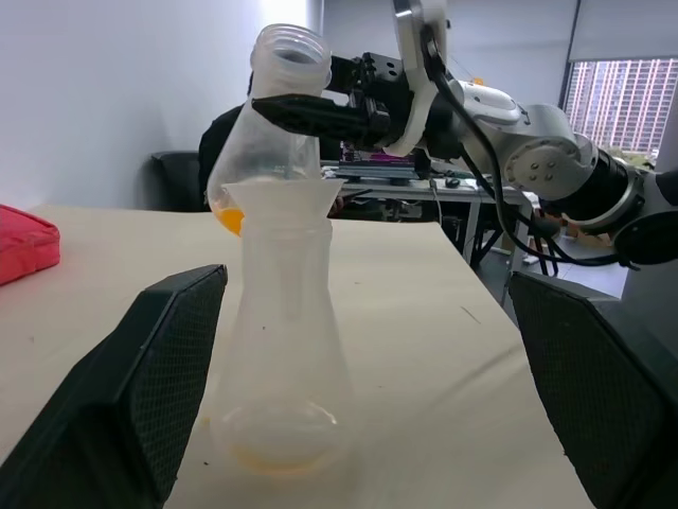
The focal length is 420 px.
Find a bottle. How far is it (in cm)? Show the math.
Pixel: (290, 58)
Edges: (237, 119), (318, 147)
Apparent size = √((318 − 237)² + (147 − 119)²) = 86 px
Real size ≈ 5.4 cm
Distance from the camera = focal length × real size / apparent size = 420 × 5.4 / 86 = 26.4 cm
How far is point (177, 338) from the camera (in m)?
0.07
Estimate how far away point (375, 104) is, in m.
0.27
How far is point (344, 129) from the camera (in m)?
0.26
